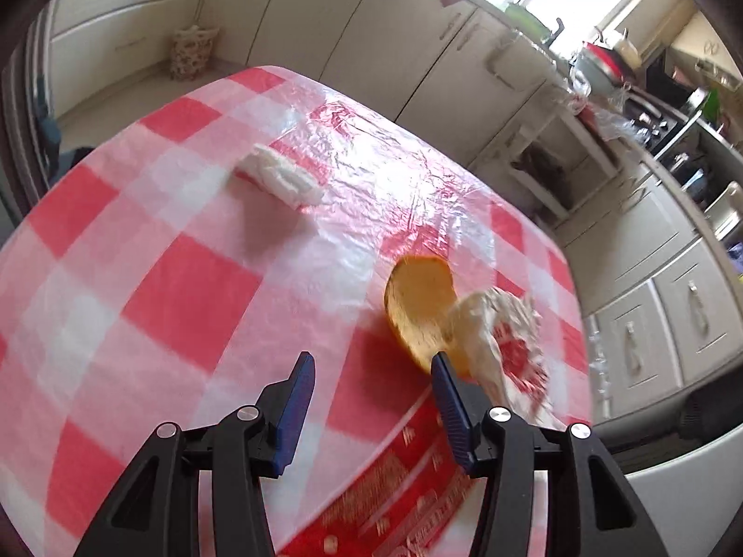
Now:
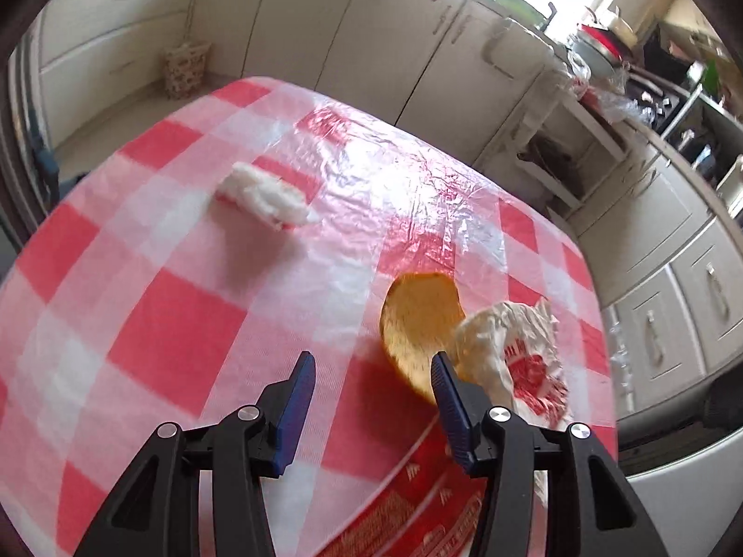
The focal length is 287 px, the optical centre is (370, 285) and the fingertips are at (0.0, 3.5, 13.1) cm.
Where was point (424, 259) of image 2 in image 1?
[421, 247]
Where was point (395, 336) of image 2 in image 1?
[396, 310]
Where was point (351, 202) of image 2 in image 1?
[357, 191]
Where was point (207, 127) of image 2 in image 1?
[226, 108]
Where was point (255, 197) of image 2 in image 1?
[276, 175]
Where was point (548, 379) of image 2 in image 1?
[530, 364]
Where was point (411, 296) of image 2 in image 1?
[411, 277]
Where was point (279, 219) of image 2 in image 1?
[297, 198]
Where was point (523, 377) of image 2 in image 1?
[508, 359]
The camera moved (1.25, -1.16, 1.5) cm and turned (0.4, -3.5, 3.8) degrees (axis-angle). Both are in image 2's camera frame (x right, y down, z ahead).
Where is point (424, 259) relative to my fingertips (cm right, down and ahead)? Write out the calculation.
Same point in image 1: (421, 247)
Lens distortion: small
Corrected for the turn = (421, 247) rotated by (-0.4, 3.5, -3.8) degrees = (437, 245)
Shift in y = 245 - 259 = -14 px
Pixels from centre = 245 - 285 = -40 px
Depth = (focal length · move down - pixels from centre · move ahead) / shift = (287 · (-1.16) - (-40) · 1.5) / (-14) = (-332.92 - (-60)) / (-14) = -272.92 / (-14) = 19.5 cm
Right of the camera = (x - centre x) · depth / focal length = (424 - 370) · 19.5 / 287 = 3.7 cm
Down from the camera = (y - centre y) · depth / focal length = (259 - 285) · 19.5 / 287 = -1.8 cm
Offset = (right, down, depth) - fingertips = (3.7, -1.8, 19.5) - (0.0, 3.5, 13.1) = (3.7, -5.3, 6.4) cm
Between the fingers? no
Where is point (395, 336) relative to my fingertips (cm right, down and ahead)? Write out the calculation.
Same point in image 1: (396, 310)
Lens distortion: small
Corrected for the turn = (396, 310) rotated by (-0.4, 3.5, -3.8) degrees = (415, 310)
Shift in y = 310 - 336 = -26 px
Pixels from centre = 310 - 285 = 25 px
Depth = (focal length · move down - pixels from centre · move ahead) / shift = (287 · (-1.16) - 25 · 1.5) / (-26) = (-332.92 - 37.5) / (-26) = -370.42 / (-26) = 14.2 cm
Right of the camera = (x - centre x) · depth / focal length = (395 - 370) · 14.2 / 287 = 1.2 cm
Down from the camera = (y - centre y) · depth / focal length = (336 - 285) · 14.2 / 287 = 2.5 cm
Offset = (right, down, depth) - fingertips = (1.2, 2.5, 14.2) - (0.0, 3.5, 13.1) = (1.2, -1.0, 1.1) cm
Between the fingers? maybe
